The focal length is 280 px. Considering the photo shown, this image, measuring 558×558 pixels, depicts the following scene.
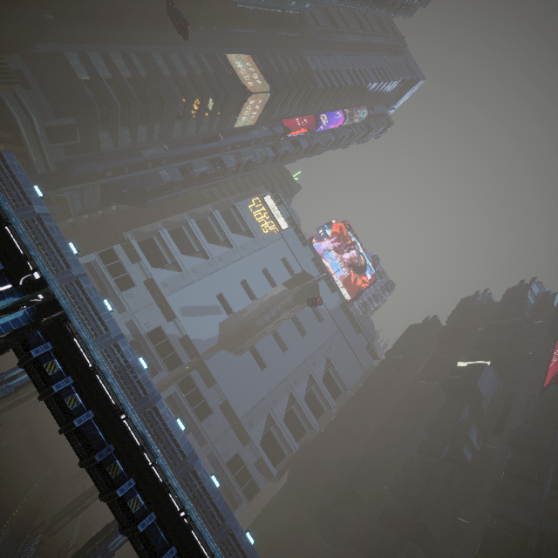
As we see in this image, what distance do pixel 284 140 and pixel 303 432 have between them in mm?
66083

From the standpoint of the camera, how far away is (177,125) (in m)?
48.2

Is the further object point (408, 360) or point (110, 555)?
point (408, 360)

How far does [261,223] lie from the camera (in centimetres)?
6488

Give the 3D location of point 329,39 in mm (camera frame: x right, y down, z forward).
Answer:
(11624, -55490, 64688)

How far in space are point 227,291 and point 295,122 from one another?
149ft

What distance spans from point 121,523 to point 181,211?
231 feet

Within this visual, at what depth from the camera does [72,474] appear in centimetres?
4488

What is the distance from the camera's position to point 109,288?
4638 centimetres

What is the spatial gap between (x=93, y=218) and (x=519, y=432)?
83.9 meters

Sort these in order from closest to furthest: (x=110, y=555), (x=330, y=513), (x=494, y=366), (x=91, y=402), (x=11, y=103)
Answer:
1. (x=91, y=402)
2. (x=110, y=555)
3. (x=11, y=103)
4. (x=330, y=513)
5. (x=494, y=366)

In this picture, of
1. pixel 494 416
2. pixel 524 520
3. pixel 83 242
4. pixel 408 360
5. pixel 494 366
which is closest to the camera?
pixel 524 520

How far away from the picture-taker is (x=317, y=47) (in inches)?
2542

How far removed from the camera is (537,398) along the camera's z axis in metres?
44.7

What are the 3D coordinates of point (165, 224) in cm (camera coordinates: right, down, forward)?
(-2328, -1115, 5709)

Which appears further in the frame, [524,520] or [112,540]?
[524,520]

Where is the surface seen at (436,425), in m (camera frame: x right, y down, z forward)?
(25.84, 24.12, 45.81)

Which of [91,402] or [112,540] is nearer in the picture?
[91,402]

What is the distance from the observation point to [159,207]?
70.5 m

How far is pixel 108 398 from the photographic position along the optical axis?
382 inches

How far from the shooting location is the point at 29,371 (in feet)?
31.2

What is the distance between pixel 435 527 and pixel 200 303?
4665cm

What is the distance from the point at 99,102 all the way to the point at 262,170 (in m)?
38.7
